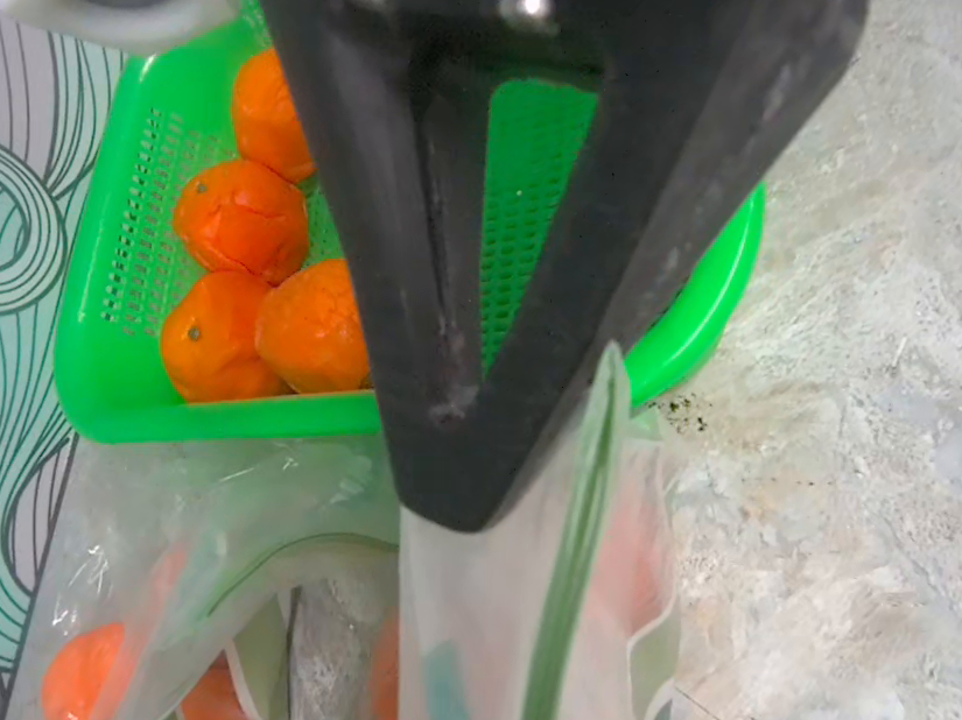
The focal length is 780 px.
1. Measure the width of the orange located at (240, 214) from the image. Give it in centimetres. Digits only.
7.2
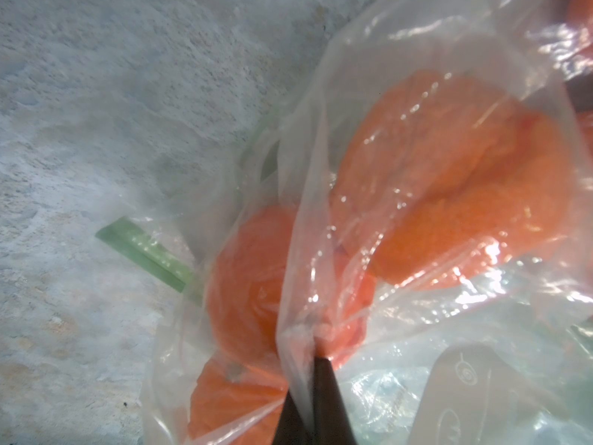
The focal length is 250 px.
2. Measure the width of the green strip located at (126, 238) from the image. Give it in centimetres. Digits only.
1.7
